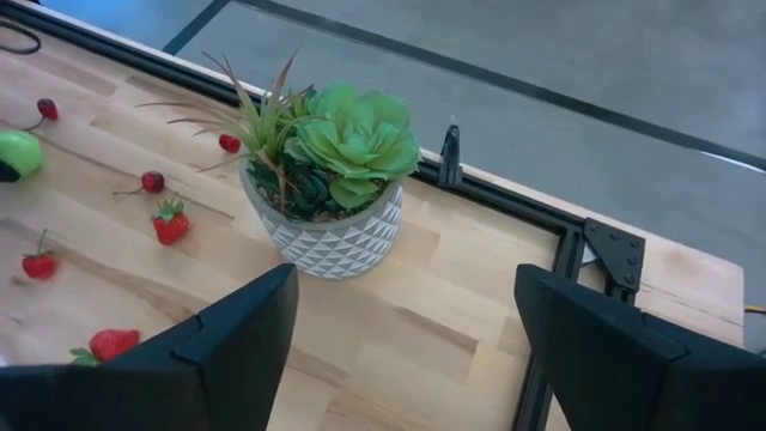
Hit the red strawberry seen at column 38, row 263 sideways toward the farthest side edge of the frame. Which way is that, right or left?
A) right
B) left
A) right

Trimming the picture from its right side, which would disappear sooner: the red strawberry seen at column 38, row 263 or the potted plant seen at column 330, row 157?
A) the red strawberry
B) the potted plant
B) the potted plant

If the photo were rotated 90 degrees clockwise, which would be further left: the red strawberry seen at column 38, row 263 or the potted plant seen at column 330, row 157?
A) the potted plant
B) the red strawberry
B) the red strawberry

